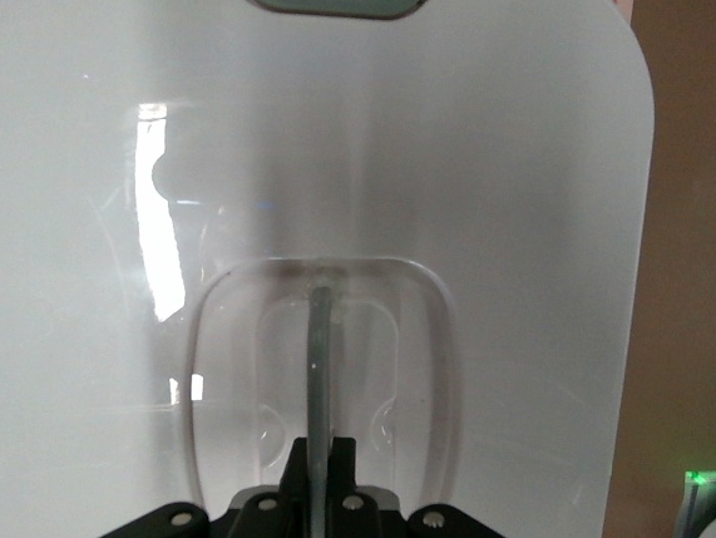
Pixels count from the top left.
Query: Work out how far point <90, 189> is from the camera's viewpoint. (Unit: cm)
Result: 17.1
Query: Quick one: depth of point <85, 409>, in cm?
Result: 18.2
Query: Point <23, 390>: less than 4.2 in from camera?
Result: no
